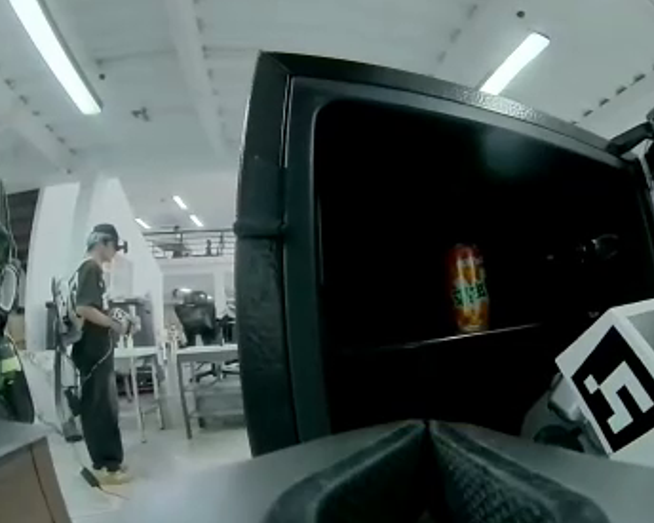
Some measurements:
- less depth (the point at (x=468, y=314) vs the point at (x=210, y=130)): The point at (x=468, y=314)
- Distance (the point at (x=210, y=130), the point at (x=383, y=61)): 223 centimeters
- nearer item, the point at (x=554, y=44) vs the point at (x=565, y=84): The point at (x=554, y=44)
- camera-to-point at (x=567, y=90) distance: 212 centimeters
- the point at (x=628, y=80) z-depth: 165 centimeters
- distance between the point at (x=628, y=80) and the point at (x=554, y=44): 108 centimeters
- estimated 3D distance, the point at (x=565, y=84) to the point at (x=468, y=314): 342 centimeters
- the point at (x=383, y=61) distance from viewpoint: 244 centimeters
